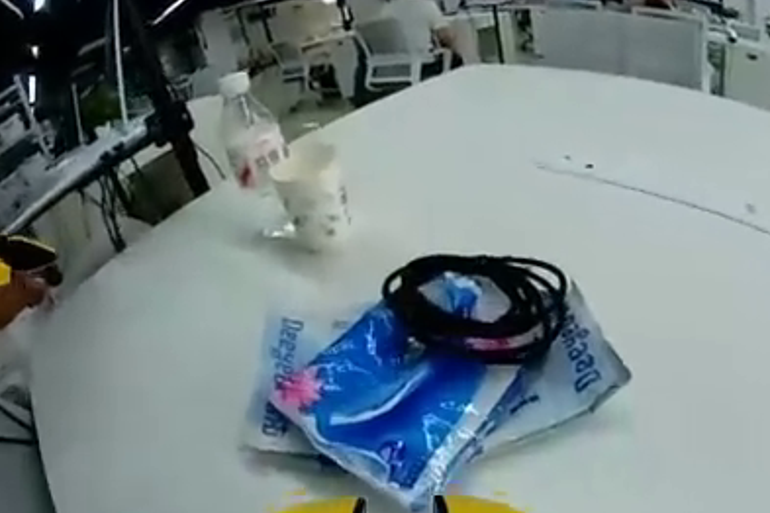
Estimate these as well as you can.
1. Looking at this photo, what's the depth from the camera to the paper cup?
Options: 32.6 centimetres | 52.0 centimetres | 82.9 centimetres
32.6 centimetres
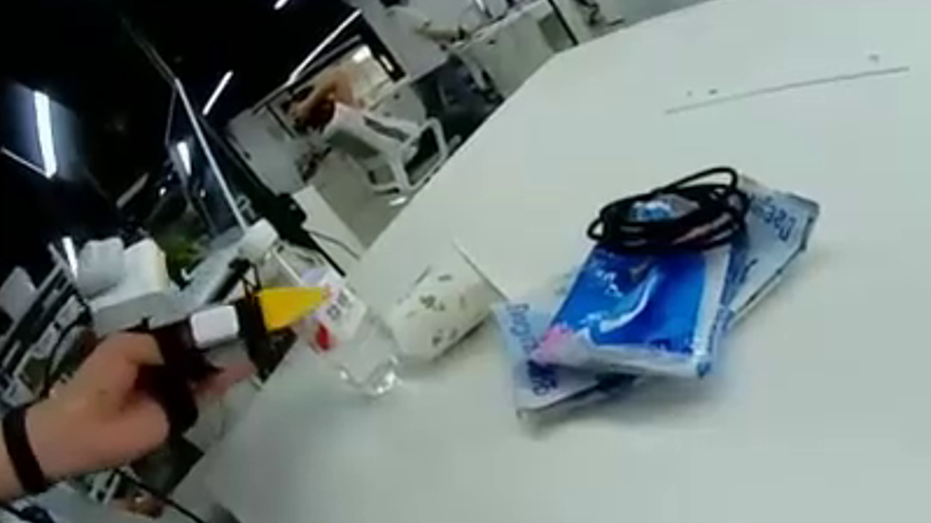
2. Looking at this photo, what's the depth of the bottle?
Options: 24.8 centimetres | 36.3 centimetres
36.3 centimetres
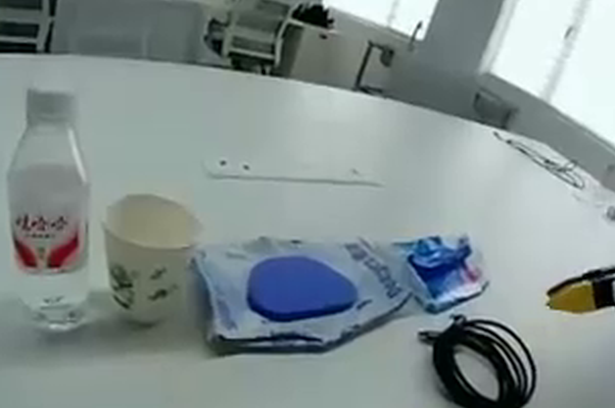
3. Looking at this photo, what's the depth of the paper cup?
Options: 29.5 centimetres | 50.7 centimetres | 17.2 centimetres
29.5 centimetres
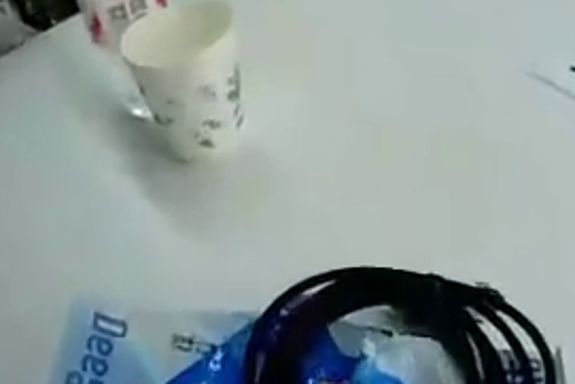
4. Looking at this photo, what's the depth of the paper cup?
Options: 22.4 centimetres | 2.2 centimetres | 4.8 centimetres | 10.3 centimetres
22.4 centimetres
